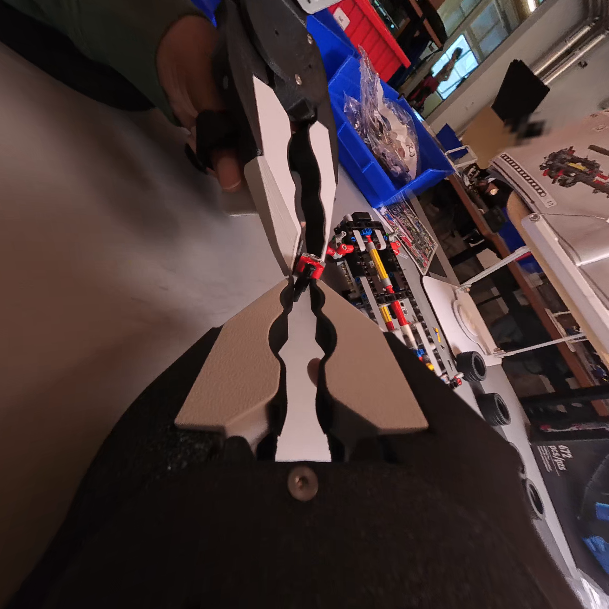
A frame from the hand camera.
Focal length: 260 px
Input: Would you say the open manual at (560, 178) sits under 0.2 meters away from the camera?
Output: No
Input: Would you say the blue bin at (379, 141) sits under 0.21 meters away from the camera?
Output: No
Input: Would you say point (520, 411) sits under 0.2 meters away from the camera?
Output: No
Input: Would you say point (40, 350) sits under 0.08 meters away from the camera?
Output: No
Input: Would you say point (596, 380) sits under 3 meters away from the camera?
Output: Yes
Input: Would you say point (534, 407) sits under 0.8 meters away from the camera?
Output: No
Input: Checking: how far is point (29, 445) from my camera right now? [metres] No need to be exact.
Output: Roughly 0.10 meters
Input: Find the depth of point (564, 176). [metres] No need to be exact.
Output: Roughly 0.38 meters
